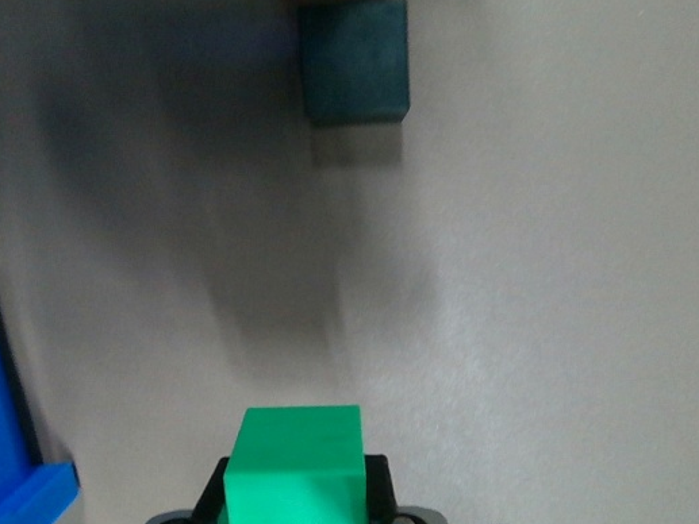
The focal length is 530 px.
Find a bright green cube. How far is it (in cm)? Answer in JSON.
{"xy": [296, 476], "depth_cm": 12.3}
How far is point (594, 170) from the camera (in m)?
0.201
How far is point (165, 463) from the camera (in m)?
0.232
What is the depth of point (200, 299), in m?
0.218
